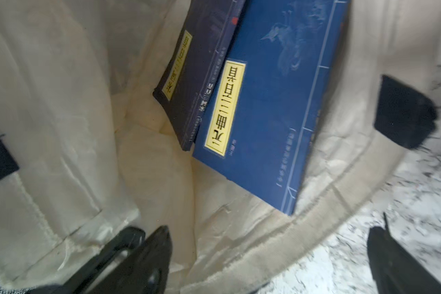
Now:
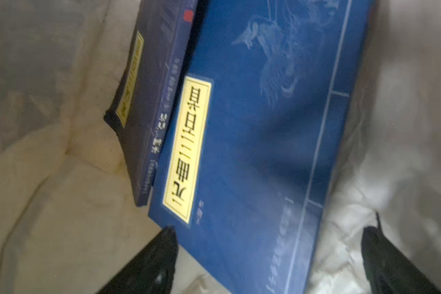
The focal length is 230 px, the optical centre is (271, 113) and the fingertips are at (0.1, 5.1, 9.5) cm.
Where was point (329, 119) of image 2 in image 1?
[317, 81]
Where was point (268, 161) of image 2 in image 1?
[280, 107]
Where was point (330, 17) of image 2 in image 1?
[320, 25]
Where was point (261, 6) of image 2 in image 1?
[280, 17]
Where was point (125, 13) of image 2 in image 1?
[177, 17]
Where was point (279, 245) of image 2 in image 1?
[285, 157]
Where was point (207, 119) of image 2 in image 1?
[241, 87]
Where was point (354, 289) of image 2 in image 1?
[328, 180]
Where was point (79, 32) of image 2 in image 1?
[149, 28]
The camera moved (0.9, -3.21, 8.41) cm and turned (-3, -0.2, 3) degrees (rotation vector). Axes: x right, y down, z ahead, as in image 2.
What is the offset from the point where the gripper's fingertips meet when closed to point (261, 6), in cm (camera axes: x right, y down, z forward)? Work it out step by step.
In image 1: (280, 17)
Lens distortion: small, but non-square pixels can throw off triangulation
Depth ≈ 12.8 cm
Right of the camera ≈ -0.6 cm
Down from the camera ≈ -5.5 cm
From the fingertips = (right, down, depth) − fingertips = (-0.6, -5.5, 12.8) − (0.1, 5.1, 9.5) = (-0.7, -10.6, 3.3) cm
Would closing now pinch that exact spot? no
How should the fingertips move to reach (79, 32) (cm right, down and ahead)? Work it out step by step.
In image 1: (149, 28)
Lens distortion: small
With the camera's turn undone = (149, 28) rotated by (3, 0.2, -3) degrees = (143, 21)
Disparity in x = 143 − 79 = 64 px
Pixels from centre = 143 − 271 = -128 px
Depth = (focal length × move right − pixels from centre × move ahead) ÷ disparity = (230 × 0.9 − (-128) × 8.41) ÷ 64 = (207 − (-1076.48)) ÷ 64 = 1283.48 ÷ 64 = 20.1 cm
Right of the camera ≈ -16.8 cm
Down from the camera ≈ -6.6 cm
From the fingertips = (right, down, depth) − fingertips = (-16.8, -6.6, 20.1) − (0.1, 5.1, 9.5) = (-16.9, -11.7, 10.6) cm
Would closing now pinch that exact spot? no
